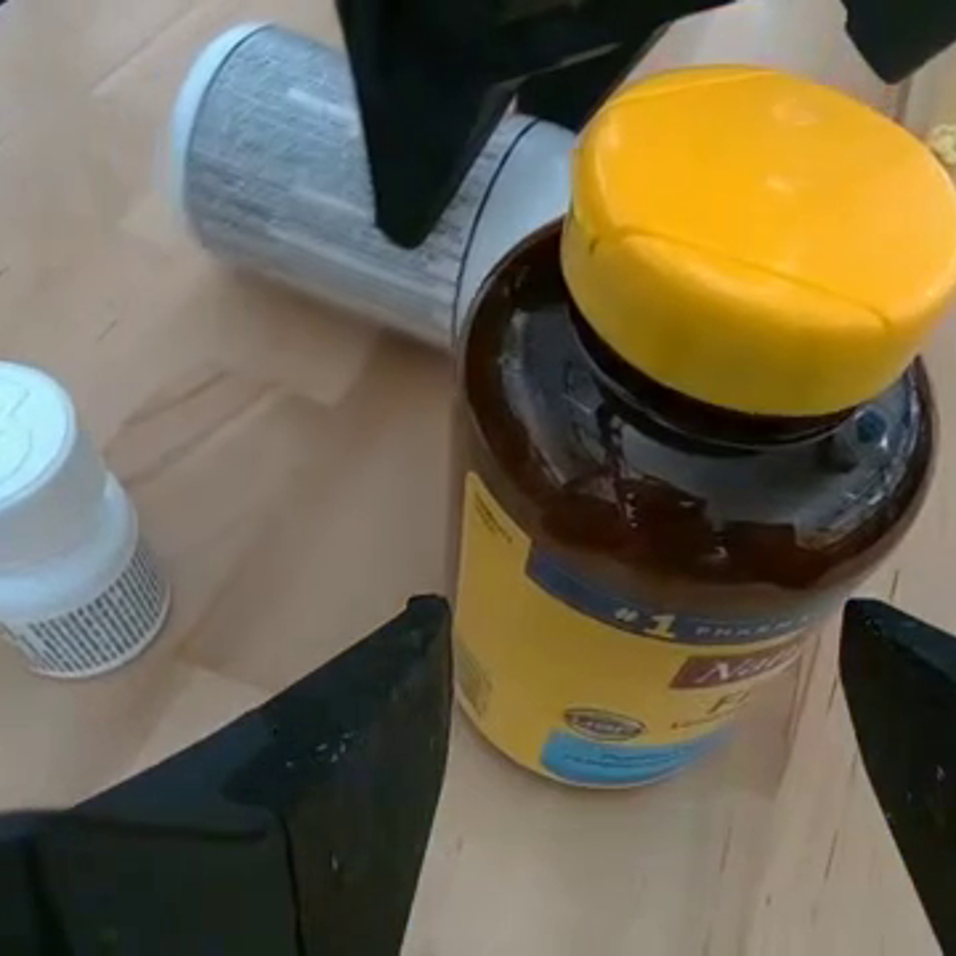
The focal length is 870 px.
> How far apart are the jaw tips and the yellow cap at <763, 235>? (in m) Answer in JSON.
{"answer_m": 0.049}
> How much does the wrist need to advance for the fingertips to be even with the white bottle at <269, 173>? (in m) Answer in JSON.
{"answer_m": 0.130}
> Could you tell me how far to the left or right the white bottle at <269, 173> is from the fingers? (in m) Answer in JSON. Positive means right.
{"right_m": -0.087}
